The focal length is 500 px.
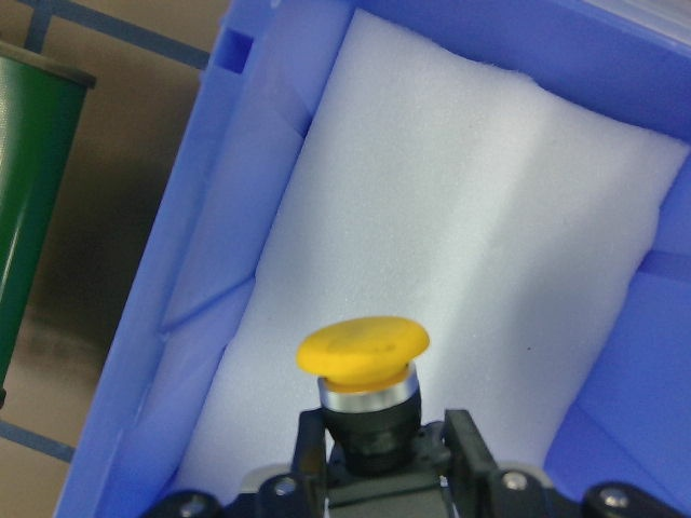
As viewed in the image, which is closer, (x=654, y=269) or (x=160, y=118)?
(x=654, y=269)

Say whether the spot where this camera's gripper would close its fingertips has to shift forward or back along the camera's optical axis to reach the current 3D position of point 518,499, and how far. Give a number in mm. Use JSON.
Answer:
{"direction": "back", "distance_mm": 55}

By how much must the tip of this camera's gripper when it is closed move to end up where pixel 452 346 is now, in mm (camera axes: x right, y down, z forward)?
(41, -13, 94)

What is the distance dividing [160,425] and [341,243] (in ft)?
0.375

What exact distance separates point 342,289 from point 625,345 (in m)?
0.135

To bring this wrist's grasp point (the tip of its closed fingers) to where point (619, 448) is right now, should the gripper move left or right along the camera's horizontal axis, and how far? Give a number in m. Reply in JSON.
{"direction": "right", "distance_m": 0.104}

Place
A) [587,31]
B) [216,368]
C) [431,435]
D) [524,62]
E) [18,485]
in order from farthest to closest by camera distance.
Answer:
[18,485] → [216,368] → [524,62] → [587,31] → [431,435]

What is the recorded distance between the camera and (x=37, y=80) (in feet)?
0.669

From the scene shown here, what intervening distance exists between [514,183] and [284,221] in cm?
11.3

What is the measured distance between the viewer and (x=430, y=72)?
23.8cm

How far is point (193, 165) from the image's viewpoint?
0.445 feet

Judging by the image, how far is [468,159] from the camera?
0.242 metres

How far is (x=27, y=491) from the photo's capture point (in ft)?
0.992

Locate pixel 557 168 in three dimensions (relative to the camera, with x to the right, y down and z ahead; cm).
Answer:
(10.1, -4.3, 24.1)

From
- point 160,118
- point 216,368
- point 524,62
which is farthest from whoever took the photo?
point 160,118

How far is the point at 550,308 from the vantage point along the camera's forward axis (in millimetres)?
249

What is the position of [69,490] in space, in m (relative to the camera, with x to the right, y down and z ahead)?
(-0.081, 0.067, 0.145)

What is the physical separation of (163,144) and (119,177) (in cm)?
3.1

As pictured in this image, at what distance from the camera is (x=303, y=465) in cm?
12.3

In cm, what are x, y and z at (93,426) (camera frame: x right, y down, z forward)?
(-7.3, 4.8, 14.3)

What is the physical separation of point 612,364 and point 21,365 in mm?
321

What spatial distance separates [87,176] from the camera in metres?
0.277

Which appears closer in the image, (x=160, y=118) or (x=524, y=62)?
(x=524, y=62)

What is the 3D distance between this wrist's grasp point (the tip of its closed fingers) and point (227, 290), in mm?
89

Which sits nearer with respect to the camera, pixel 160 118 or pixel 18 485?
pixel 160 118

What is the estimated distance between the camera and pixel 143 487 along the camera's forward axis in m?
0.200

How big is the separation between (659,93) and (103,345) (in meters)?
0.311
